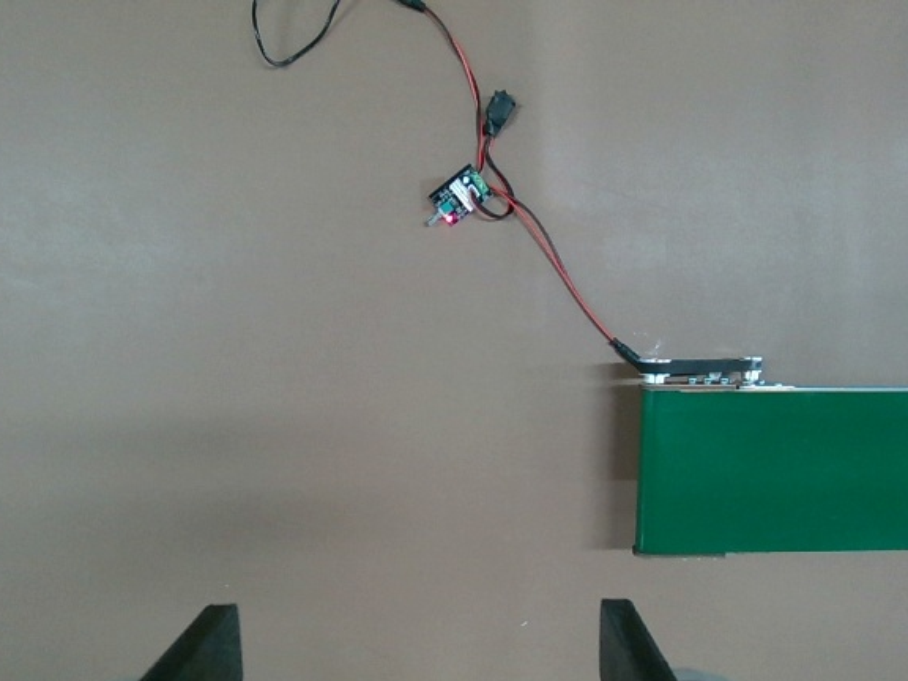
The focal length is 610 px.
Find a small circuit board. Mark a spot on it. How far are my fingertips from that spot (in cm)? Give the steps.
Where the fingertips would meet: at (424, 616), depth ~ 16.4 cm
Small circuit board: at (465, 188), depth ~ 56.3 cm
Forward = object depth - fingertip depth = 56.3 - 16.4 = 39.9 cm
Right of the fingertips ~ 1.3 cm
Down from the fingertips ~ -24.4 cm
Straight-line distance = sqrt(forward**2 + right**2 + down**2) = sqrt(39.9**2 + 1.3**2 + (-24.4)**2) = 46.8 cm
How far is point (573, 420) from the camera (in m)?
0.605
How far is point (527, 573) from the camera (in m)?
0.622
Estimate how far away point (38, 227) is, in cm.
56.7
